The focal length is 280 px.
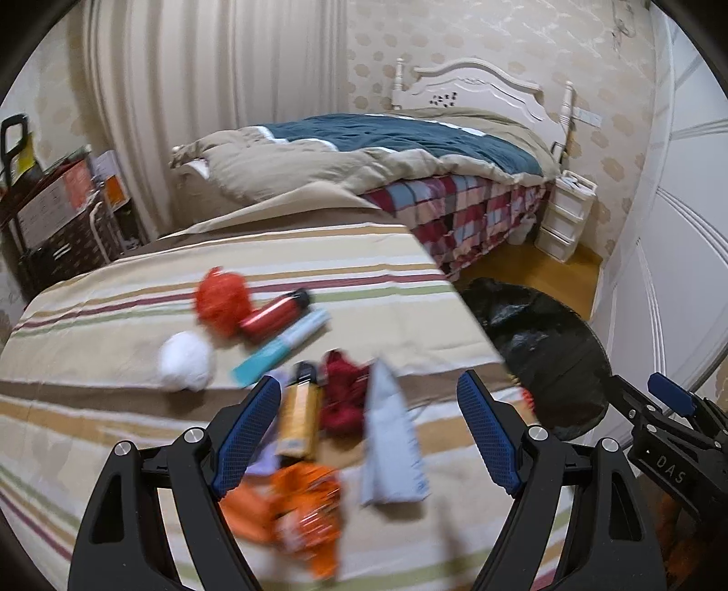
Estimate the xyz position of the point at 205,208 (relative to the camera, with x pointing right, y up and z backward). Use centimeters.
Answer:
(-69.6, 42.4, -102.1)

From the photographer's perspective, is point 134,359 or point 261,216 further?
point 261,216

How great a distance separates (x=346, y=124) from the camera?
1.267m

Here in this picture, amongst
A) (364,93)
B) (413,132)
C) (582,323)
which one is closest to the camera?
(582,323)

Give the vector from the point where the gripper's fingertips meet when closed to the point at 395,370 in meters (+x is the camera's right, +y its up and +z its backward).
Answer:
(0.023, -0.014, -0.076)

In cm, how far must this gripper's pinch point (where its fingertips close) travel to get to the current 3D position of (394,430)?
4.2

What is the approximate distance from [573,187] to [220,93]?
2.349 meters

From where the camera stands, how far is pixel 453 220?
2.511 feet

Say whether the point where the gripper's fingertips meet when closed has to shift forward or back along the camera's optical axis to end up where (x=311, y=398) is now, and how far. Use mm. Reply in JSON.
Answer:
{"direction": "forward", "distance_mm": 37}

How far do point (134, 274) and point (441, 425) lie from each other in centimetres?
41.9

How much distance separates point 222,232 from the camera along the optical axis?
0.362m

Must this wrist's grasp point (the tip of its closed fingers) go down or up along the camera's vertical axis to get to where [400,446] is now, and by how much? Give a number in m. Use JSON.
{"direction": "down", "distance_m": 0.043}

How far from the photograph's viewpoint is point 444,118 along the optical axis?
1.560m

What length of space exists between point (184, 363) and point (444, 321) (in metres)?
0.219

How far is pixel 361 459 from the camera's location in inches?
6.13

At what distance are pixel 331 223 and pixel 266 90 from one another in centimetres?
196.6

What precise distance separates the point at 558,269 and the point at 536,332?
4.795ft

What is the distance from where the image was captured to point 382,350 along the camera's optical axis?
22.0 centimetres

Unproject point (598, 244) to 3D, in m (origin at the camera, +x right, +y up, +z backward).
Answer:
(1.728, 0.452, -1.503)

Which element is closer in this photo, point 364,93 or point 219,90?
point 219,90

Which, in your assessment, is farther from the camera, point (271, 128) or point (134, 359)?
point (271, 128)

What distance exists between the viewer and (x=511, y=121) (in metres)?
1.386

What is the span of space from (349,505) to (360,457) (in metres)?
0.033

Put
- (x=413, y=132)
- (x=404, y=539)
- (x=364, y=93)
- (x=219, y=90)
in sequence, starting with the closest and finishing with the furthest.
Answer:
(x=404, y=539) → (x=413, y=132) → (x=219, y=90) → (x=364, y=93)

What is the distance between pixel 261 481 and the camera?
139 mm

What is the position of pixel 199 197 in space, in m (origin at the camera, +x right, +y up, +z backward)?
(-0.749, 0.491, -1.032)

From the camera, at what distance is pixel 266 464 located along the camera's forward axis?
141mm
